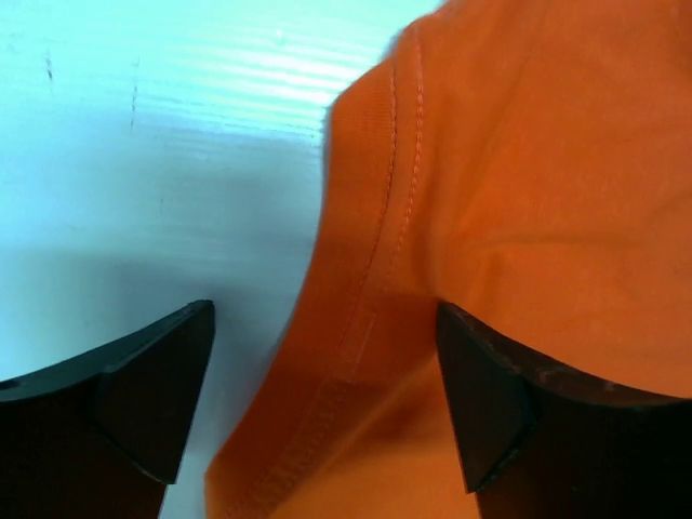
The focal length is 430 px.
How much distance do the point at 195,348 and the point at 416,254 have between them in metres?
0.078

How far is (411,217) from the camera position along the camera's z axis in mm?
138

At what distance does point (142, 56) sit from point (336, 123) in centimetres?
6.3

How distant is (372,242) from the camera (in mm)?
140

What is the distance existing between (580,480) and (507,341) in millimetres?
43

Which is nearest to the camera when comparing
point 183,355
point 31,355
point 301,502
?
point 183,355

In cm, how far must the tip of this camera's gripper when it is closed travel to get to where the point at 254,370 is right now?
3.7

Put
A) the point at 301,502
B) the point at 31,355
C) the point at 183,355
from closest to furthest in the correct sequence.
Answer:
the point at 183,355, the point at 31,355, the point at 301,502

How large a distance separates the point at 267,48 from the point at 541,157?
0.103 m

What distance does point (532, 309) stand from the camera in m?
0.167

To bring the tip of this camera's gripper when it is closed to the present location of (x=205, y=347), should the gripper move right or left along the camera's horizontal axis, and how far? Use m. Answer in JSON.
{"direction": "left", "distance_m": 0.039}

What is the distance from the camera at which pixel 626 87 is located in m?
0.152

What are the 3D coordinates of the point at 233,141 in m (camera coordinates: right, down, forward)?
(-0.034, -0.040, 0.139)

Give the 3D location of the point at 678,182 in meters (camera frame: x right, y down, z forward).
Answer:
(0.130, -0.031, 0.161)

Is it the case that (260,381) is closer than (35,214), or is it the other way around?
(35,214)

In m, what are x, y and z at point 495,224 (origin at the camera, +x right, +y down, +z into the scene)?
(0.057, -0.014, 0.154)

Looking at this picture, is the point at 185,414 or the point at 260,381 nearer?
the point at 185,414

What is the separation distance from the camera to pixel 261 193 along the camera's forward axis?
144 millimetres

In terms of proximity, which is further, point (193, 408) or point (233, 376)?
point (233, 376)

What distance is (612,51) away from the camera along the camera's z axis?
0.148 meters

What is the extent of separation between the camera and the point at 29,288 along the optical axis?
0.141 metres

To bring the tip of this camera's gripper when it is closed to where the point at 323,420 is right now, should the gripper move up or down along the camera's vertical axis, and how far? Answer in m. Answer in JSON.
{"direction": "down", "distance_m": 0.038}

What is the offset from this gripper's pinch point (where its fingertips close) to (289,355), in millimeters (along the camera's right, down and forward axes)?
(-12, 16, 2)

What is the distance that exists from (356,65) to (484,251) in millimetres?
80

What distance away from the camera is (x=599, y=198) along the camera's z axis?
15.8 cm

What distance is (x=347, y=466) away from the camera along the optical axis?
16.5cm

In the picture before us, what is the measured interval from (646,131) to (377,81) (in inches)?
4.15
